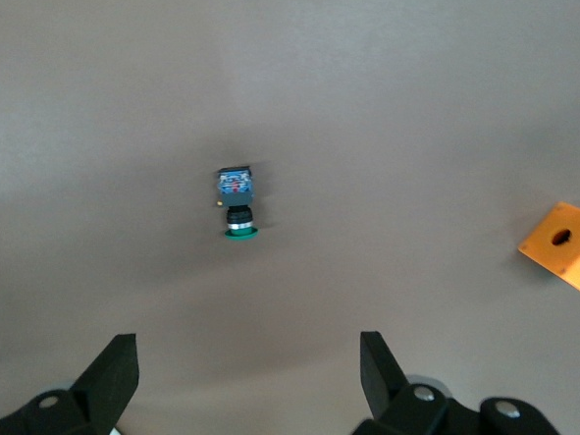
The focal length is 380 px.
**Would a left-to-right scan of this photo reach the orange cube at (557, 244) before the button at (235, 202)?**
no

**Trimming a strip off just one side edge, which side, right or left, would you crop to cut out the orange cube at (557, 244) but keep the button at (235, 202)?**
right

